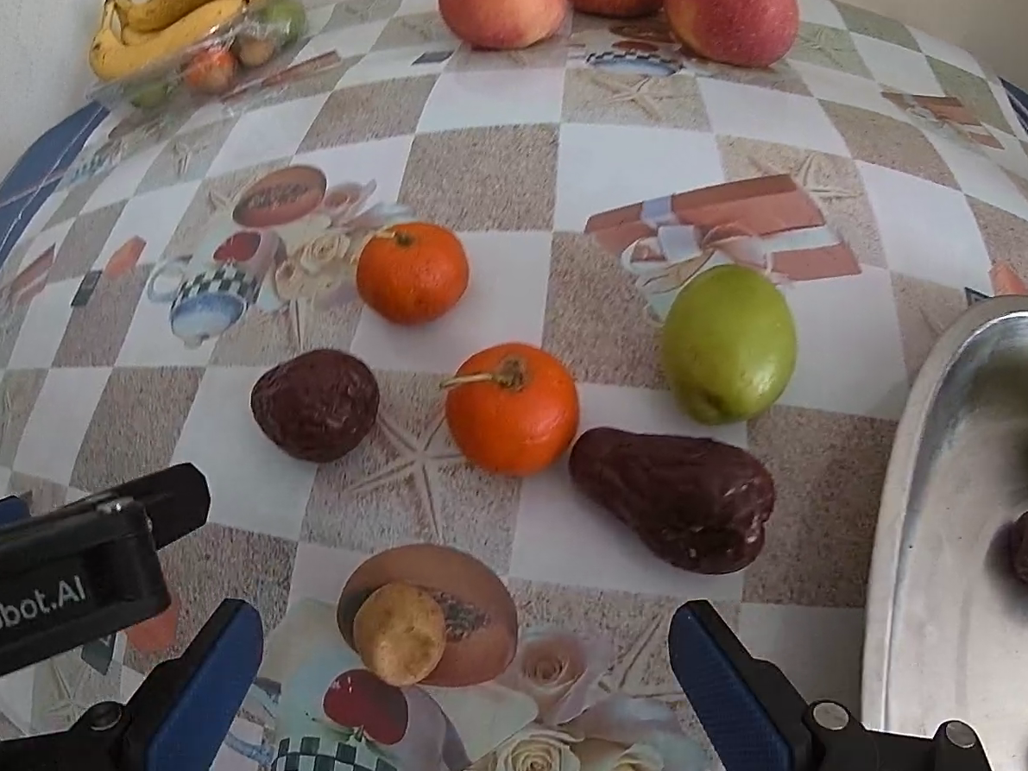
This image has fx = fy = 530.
[request] Moving your eyes downward from the top of the picture, which do you hit first: the small tan fruit at (400, 627) or the green fruit at (730, 326)?
[reply] The green fruit
[request] Sweeping your eyes left to right across the picture, which one do you see second, the green fruit at (730, 326) or the small tan fruit at (400, 627)?
[reply] The green fruit
[request] A caption banner slides in from one edge of the photo. From which edge, bottom or top, must it come to cover the green fruit at (730, 326) before the small tan fruit at (400, 627)?
[reply] Top
[request] Along the image's horizontal, which way should someone push the small tan fruit at (400, 627) to move it toward the green fruit at (730, 326), right or left?
[reply] Right
